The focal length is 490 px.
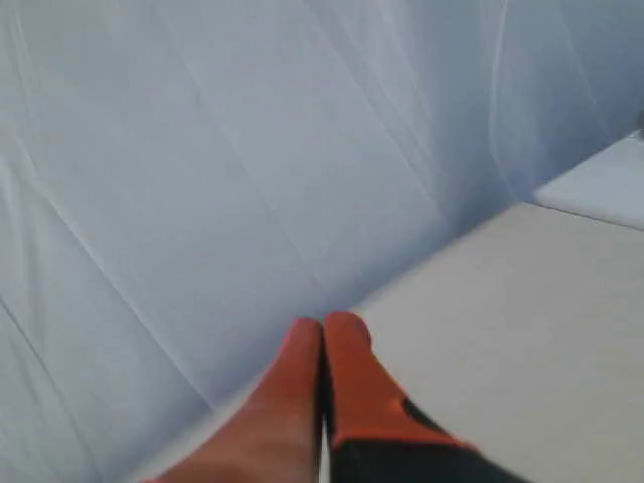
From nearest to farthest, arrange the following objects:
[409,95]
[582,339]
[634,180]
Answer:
1. [582,339]
2. [634,180]
3. [409,95]

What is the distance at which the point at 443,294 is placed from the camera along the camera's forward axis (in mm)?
633

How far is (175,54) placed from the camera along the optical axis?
0.62 m

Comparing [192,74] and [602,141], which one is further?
[602,141]

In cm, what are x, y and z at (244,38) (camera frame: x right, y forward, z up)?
(-9.8, 63.8, 23.2)

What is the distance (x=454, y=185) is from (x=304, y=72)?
0.28 m

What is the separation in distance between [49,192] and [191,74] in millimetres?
234

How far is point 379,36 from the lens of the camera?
2.215ft

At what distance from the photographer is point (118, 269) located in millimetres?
675

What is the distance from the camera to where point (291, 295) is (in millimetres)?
734

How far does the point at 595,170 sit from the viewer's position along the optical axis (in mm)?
668

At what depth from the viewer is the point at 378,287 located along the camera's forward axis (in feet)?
2.48

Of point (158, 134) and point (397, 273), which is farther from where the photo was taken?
point (397, 273)

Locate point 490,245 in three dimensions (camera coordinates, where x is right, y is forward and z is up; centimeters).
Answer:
(23.1, 67.5, -3.4)

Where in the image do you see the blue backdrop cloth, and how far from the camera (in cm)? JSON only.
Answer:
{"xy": [202, 151], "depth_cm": 65.9}

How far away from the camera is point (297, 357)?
95 mm

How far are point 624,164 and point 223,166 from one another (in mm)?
519

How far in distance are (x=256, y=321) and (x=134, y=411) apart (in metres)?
0.22
